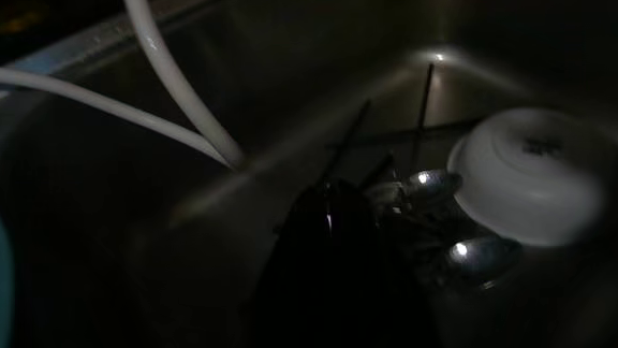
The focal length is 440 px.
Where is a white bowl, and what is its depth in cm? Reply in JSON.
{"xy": [533, 169], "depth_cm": 39.7}
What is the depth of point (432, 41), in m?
0.55
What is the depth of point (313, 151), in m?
0.51
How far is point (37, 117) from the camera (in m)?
0.31
